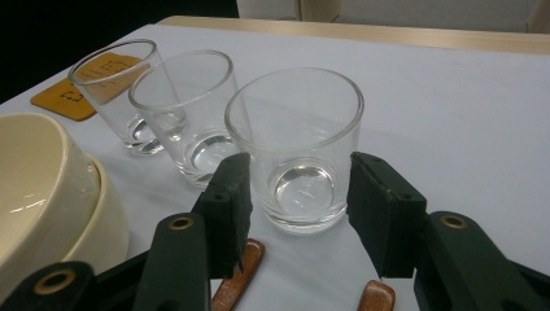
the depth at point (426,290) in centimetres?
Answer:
approx. 7 cm
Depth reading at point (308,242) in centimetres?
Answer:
approx. 18 cm
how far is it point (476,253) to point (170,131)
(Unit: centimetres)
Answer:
approx. 17 cm
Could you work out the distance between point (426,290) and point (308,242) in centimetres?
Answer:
approx. 12 cm
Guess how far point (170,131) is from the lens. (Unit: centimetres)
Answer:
approx. 19 cm
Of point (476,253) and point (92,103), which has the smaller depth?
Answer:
point (476,253)
